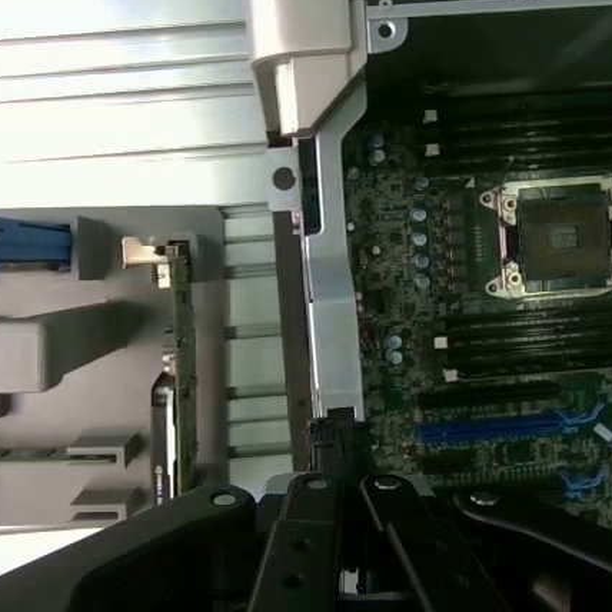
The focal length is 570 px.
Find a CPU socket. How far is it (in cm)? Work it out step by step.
Location: (562, 233)
Endpoints: (553, 180), (560, 292)
Apparent size = √((560 - 553)² + (292 - 180)²) = 112 px
True size ≈ 7.1 cm
Distance = focal length × true size / apparent size = 570 × 7.1 / 112 = 36.1 cm
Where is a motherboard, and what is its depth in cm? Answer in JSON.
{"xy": [559, 268], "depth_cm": 35.2}
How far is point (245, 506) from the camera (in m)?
0.099
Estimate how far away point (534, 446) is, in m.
0.357
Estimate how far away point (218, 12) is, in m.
0.364
